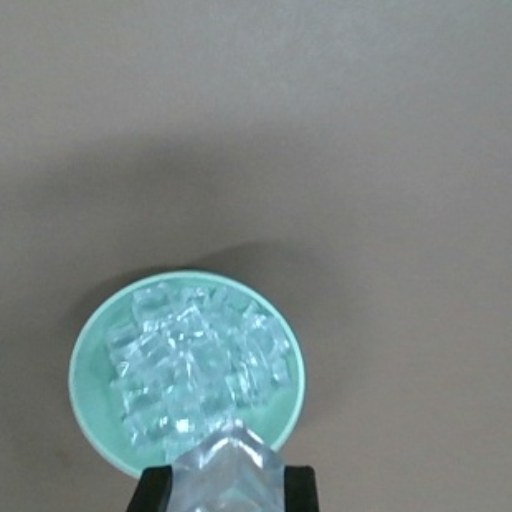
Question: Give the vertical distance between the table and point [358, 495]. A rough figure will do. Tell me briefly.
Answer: It's 0 centimeters up.

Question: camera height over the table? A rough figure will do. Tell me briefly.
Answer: It's 39 centimeters up.

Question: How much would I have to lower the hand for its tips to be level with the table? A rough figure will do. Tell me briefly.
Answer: The drop is 25 centimeters.

